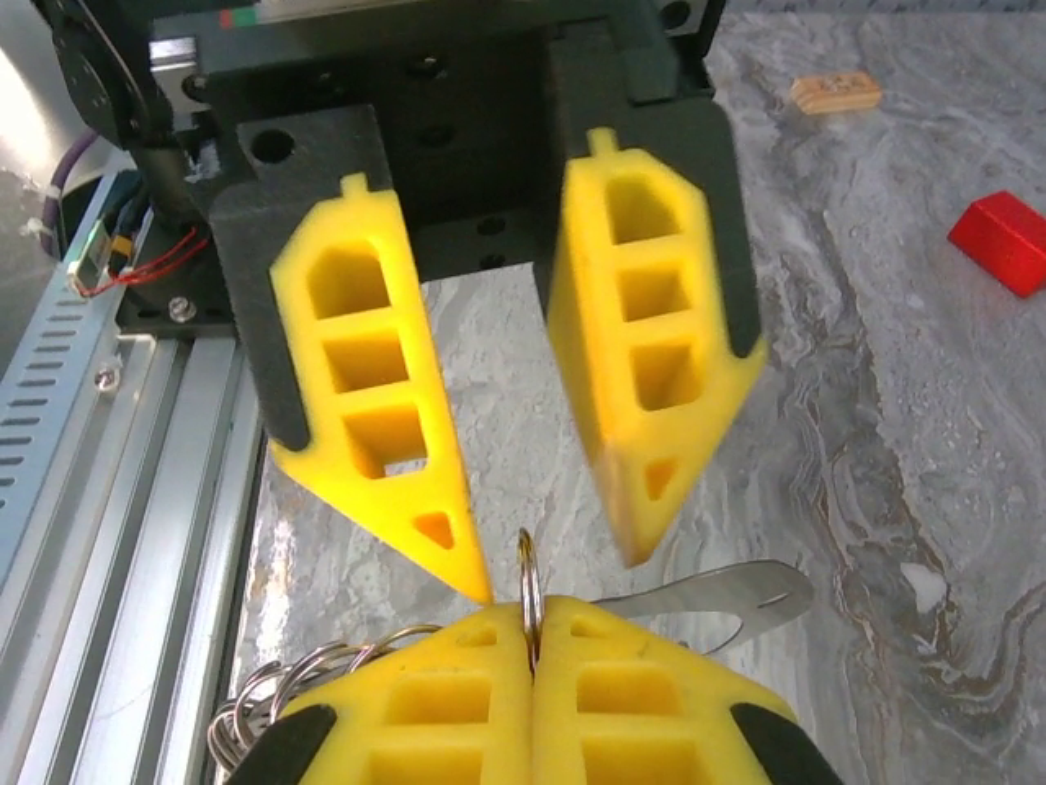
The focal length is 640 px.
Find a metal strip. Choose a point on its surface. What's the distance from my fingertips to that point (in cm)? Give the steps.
Where the fingertips would meet: at (532, 635), depth ≈ 9.3 cm
Metal strip: at (136, 686), depth ≈ 24.3 cm
Forward = object depth - fingertip depth = 24.3 - 9.3 = 15.0 cm
Right of the fingertips ≈ -15.0 cm
Down from the fingertips ≈ 7.7 cm
Total distance = √(forward² + right² + down²) = √(15.0² + (-15.0)² + 7.7²) = 22.6 cm
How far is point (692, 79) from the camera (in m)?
0.124
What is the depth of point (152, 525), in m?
0.280
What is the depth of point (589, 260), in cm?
9.5
